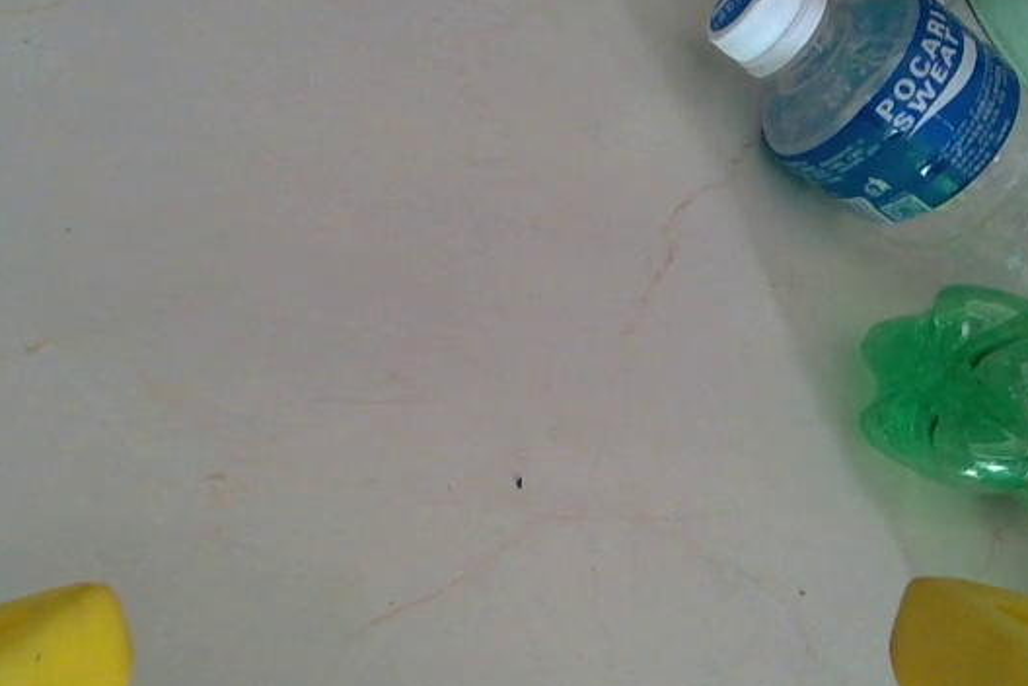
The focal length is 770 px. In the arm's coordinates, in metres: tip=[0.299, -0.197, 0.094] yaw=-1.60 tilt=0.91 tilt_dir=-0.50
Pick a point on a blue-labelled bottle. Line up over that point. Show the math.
Blue-labelled bottle: at (904, 114)
Going straight down, the gripper lands at: (321, 614)
Offset right in the picture ≈ 0.144 m
Offset up in the picture ≈ 0.132 m
Picture right, in the arm's axes = (cos(yaw), sin(yaw)) = (cos(-1.60), sin(-1.60)) = (-0.029, -1.000)
Picture up, in the arm's axes = (-sin(yaw), cos(yaw)) = (1.000, -0.029)
Move = offset right × picture right + offset up × picture up = 0.144 × (-0.029, -1.000) + 0.132 × (1.000, -0.029) = (0.128, -0.148) m
Goal = tip + move = (0.299, -0.197) + (0.128, -0.148) = (0.427, -0.345) m
Distance to move = √(0.128² + (-0.148)²) = 0.196 m
Lined up to begin with (within 0.02 m)? 0.196 ≥ 0.02, so no
